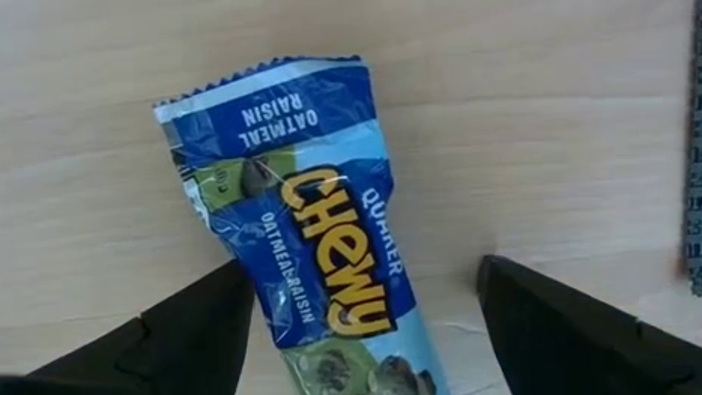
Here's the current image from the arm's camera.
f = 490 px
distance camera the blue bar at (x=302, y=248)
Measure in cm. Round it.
9 centimeters
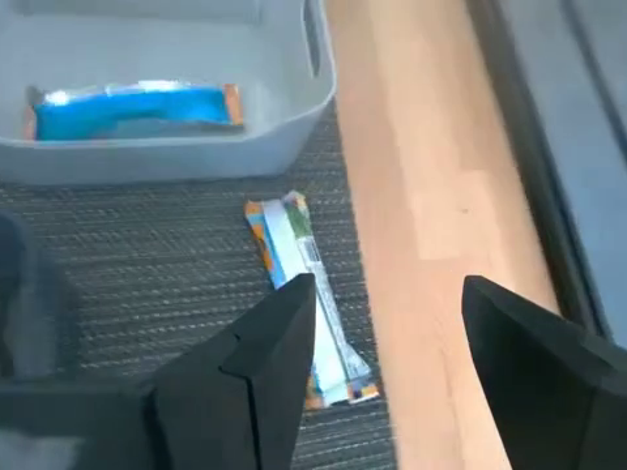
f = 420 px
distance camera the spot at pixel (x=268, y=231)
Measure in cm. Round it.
25 centimeters
